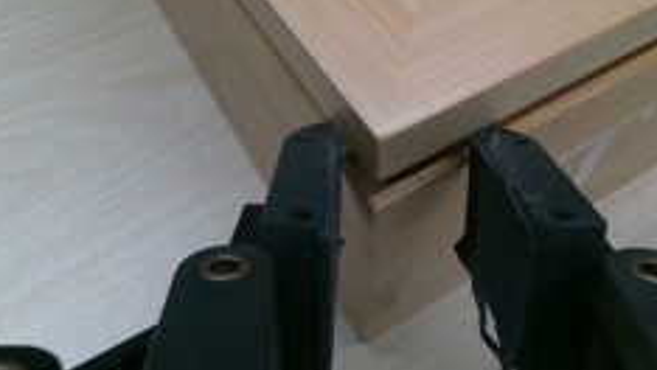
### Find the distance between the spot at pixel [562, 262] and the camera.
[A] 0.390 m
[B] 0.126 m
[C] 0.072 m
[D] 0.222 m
[C] 0.072 m

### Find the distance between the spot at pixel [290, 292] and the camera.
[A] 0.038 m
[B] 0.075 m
[B] 0.075 m

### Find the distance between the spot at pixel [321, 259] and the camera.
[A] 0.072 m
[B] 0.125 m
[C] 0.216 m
[A] 0.072 m

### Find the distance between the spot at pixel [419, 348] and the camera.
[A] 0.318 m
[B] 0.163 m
[B] 0.163 m

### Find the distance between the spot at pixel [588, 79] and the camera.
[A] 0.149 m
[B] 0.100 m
[B] 0.100 m

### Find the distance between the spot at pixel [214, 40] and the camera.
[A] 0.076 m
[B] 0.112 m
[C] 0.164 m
[C] 0.164 m

